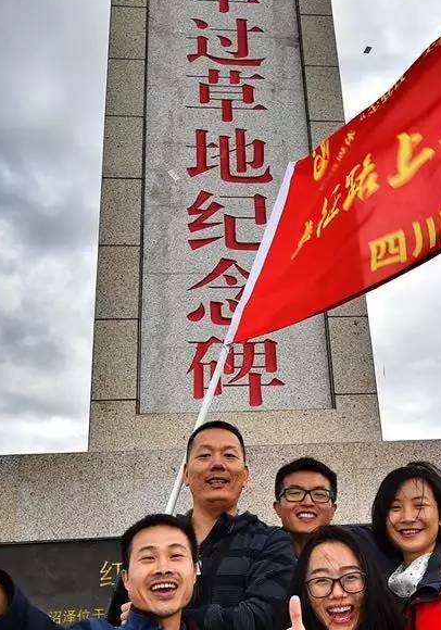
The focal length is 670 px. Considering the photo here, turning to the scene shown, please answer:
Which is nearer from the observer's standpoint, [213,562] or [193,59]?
[213,562]

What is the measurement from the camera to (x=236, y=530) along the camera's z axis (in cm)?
266

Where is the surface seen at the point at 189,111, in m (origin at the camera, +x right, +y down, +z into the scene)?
(-0.29, -2.09, 7.48)

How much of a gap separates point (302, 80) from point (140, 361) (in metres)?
3.74

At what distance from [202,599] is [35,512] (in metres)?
2.68

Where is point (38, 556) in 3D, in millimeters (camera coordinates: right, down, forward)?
(-1261, 1697, 4671)

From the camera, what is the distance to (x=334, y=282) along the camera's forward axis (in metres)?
3.31

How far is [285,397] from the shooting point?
6.10m

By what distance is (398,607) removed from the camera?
199cm

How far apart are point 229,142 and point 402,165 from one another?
407 centimetres

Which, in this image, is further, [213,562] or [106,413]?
[106,413]

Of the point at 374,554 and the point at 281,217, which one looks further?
the point at 281,217

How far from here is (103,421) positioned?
5.95 metres

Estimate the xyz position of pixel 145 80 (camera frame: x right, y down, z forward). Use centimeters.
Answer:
(-76, -241, 762)

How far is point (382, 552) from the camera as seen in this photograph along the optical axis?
8.01 ft

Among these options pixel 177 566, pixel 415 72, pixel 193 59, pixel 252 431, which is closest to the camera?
pixel 177 566

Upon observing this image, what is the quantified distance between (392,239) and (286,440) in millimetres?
2918

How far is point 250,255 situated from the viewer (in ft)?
22.0

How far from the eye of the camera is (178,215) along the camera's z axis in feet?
22.6

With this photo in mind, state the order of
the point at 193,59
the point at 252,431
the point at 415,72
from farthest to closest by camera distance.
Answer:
the point at 193,59, the point at 252,431, the point at 415,72

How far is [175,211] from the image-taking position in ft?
22.7

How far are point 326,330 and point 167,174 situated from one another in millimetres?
2266

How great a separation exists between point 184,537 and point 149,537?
0.36ft
